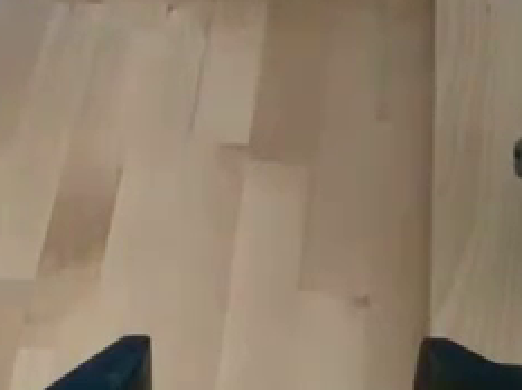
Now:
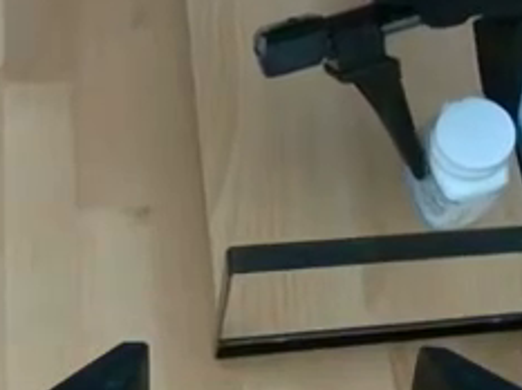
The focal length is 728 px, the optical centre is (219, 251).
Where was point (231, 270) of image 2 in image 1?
hidden
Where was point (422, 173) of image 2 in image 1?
out of view
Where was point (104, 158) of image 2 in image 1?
[331, 243]
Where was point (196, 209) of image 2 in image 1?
[415, 307]
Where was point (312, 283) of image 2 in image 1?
out of view
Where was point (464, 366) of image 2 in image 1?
on the gripper
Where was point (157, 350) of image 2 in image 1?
out of view
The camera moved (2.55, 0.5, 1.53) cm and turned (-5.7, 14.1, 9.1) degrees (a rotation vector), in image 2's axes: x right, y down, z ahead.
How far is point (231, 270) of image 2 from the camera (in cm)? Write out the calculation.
Same point in image 1: hidden, so can't triangulate
Depth by eye ≈ 28.7 cm
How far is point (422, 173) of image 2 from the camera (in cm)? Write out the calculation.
Same point in image 1: out of view, so can't triangulate
Depth by eye ≈ 40.5 cm
